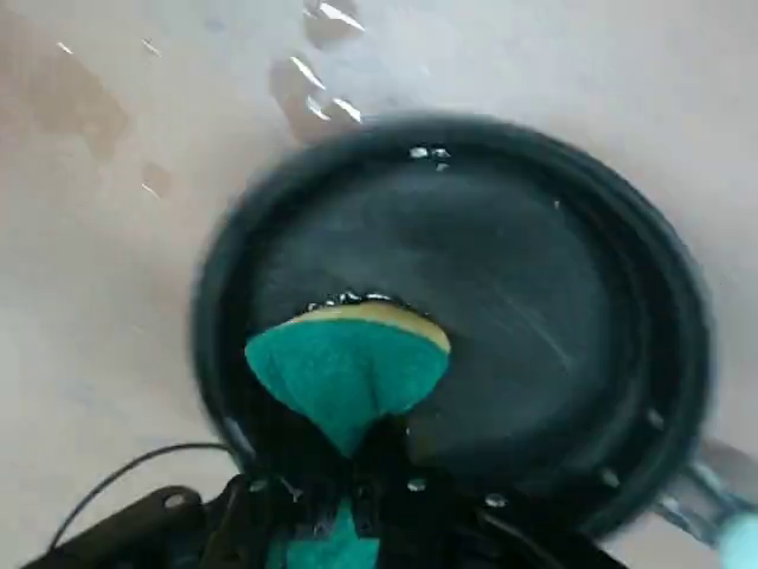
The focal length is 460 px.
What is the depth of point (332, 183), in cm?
14.9
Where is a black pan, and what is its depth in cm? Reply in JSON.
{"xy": [559, 285], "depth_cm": 15.1}
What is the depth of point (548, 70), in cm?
13.4
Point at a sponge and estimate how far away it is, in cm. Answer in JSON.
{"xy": [346, 366], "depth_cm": 13.5}
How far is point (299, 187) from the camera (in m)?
0.148
